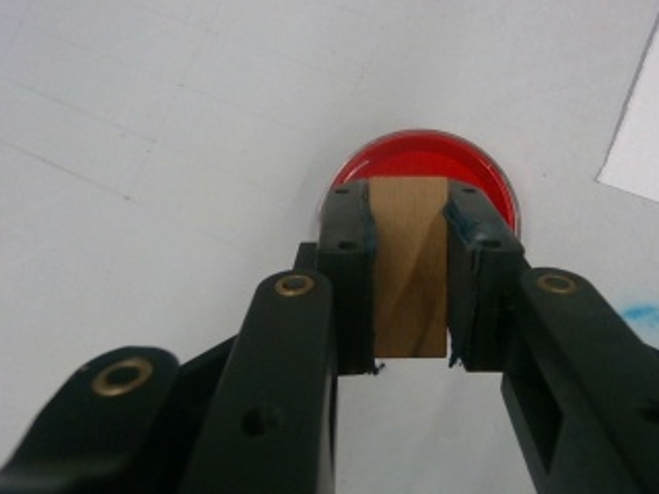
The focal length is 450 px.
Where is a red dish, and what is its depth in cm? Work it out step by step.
Position in the image: (427, 159)
Edges: (356, 152), (510, 190)
Span in pixels = √((510 − 356)² + (190 − 152)²) = 159 px
Actual span ≈ 6.2 cm
Depth = focal length × actual span ÷ span in pixels = 450 × 6.2 ÷ 159 = 17.5 cm
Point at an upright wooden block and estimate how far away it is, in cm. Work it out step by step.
Position in the image: (410, 264)
Edges: (408, 178), (408, 357)
Span in pixels = 357 − 178 = 179 px
Actual span ≈ 3.9 cm
Depth = focal length × actual span ÷ span in pixels = 450 × 3.9 ÷ 179 = 9.8 cm
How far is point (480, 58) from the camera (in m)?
0.194
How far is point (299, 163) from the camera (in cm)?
20.1
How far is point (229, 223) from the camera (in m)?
0.203
